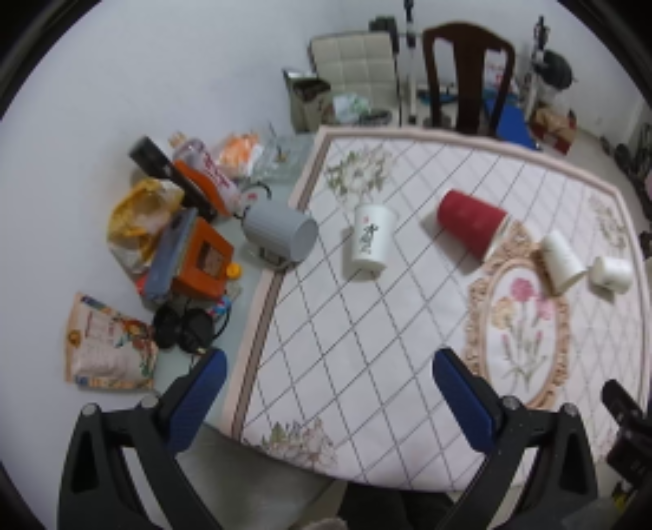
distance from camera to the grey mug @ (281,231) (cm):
37.5
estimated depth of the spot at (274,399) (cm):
35.3
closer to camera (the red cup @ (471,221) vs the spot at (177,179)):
red cup @ (471,221)
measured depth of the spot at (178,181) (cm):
40.4
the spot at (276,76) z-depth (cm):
72.5
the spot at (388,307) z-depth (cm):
37.1
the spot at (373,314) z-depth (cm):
37.2
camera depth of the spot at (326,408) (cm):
33.2
